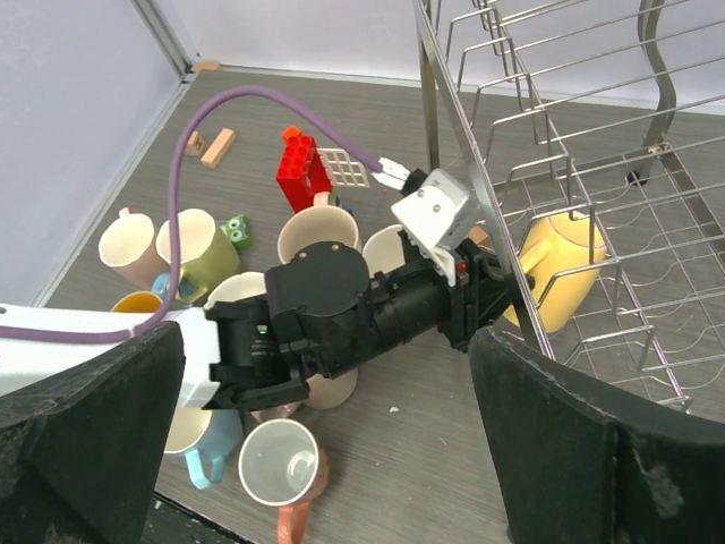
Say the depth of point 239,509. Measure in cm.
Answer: About 55.3 cm.
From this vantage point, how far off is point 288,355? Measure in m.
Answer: Around 0.352 m.
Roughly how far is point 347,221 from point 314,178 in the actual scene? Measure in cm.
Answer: 8.3 cm
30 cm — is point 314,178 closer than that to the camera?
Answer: No.
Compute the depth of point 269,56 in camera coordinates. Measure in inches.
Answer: Estimated at 36.0 in.
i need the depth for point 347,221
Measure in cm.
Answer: Maybe 55.8 cm.
